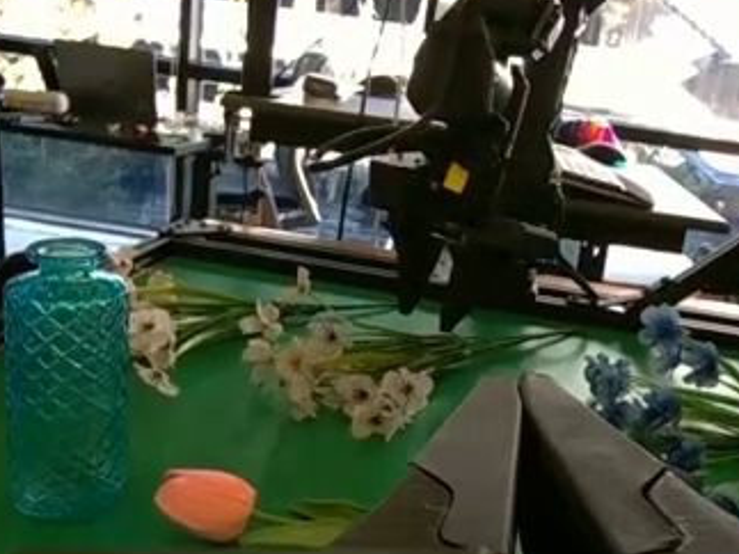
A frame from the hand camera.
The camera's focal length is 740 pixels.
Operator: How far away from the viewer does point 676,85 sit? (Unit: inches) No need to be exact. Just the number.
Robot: 135
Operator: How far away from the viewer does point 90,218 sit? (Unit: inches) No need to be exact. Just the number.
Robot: 147
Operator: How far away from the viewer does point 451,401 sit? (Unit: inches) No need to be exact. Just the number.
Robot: 22
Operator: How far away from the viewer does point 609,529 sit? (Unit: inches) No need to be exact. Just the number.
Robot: 3
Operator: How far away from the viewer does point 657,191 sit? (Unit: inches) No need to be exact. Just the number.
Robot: 50
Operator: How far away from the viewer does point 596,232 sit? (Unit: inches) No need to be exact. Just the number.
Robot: 43
